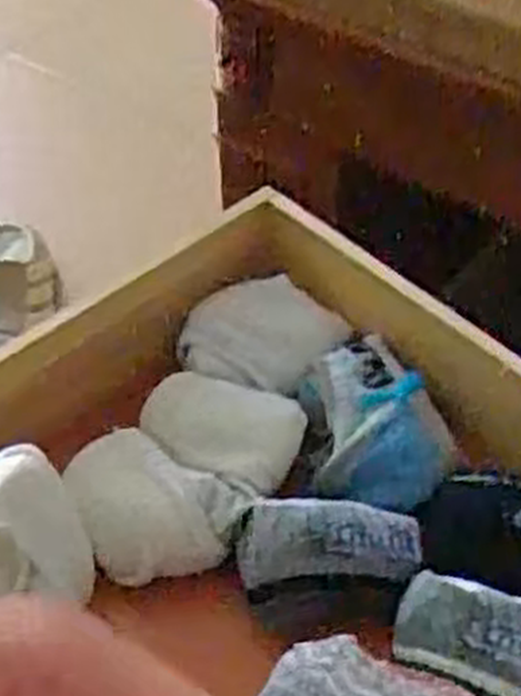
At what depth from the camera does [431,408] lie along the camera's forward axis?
53.6 centimetres

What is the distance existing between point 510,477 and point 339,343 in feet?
0.376

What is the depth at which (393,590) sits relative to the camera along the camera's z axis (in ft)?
1.597

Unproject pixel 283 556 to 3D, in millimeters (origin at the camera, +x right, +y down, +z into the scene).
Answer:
(11, 97, 495)

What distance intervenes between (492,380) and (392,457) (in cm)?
6.0

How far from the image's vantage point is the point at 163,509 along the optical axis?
0.507 meters

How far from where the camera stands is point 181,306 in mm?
580

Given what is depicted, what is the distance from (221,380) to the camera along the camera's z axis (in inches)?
22.20

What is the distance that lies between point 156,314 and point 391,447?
141 mm

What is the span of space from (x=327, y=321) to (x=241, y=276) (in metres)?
0.052

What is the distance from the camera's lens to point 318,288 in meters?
0.577

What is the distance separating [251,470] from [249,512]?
0.125 feet

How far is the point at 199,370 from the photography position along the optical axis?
56.9 centimetres

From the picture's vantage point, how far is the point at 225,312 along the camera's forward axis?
1.901 ft

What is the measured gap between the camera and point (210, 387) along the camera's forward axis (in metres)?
0.560

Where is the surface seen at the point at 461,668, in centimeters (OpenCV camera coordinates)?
(8.6, 13.7, 44.9)

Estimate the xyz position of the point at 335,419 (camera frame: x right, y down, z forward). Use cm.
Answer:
(3.8, 3.7, 54.9)

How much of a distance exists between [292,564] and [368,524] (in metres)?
0.040
